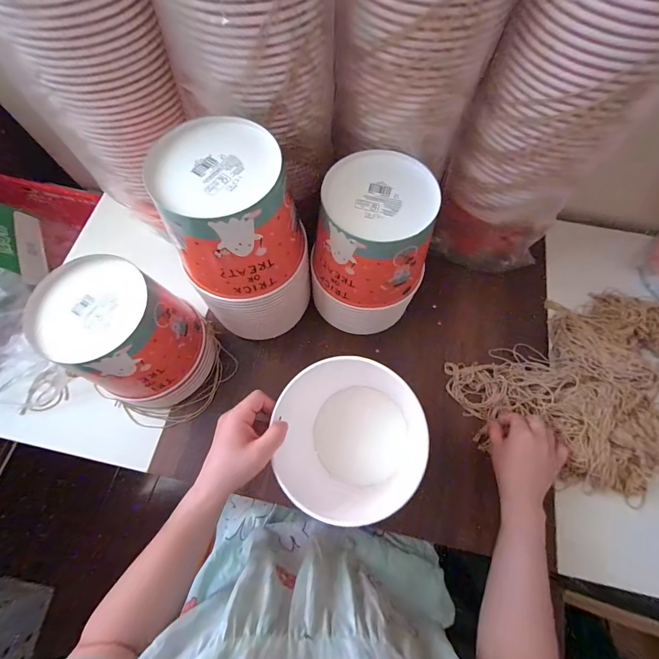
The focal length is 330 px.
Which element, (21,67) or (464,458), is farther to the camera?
(464,458)

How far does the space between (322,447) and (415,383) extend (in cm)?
17.7

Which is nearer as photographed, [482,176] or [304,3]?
[304,3]

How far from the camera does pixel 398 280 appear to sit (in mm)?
415

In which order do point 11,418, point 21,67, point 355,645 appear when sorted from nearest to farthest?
point 355,645 < point 21,67 < point 11,418

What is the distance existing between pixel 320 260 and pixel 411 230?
5.05 inches

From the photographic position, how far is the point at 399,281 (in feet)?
1.369

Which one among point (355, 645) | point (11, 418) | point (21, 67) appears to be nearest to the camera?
point (355, 645)

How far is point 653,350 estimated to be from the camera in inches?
21.28

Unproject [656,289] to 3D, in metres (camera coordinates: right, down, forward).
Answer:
(0.553, -0.069, 0.570)

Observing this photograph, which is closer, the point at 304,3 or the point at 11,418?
the point at 304,3

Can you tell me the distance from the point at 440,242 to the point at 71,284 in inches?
21.49

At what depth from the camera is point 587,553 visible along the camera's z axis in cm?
53.0

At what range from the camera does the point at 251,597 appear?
0.299 metres

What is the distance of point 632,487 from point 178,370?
62.9 centimetres

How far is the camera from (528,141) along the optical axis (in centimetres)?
35.3

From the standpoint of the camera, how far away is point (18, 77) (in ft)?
1.132

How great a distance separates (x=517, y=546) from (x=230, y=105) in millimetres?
577

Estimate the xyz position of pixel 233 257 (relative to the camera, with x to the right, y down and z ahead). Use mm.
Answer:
(-99, -75, 340)

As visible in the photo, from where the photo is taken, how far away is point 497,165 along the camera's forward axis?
1.308 ft

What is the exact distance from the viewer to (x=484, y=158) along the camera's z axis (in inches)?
16.03

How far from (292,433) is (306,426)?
0.87 inches

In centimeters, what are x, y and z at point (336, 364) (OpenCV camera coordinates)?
(0.9, 4.9, 47.2)
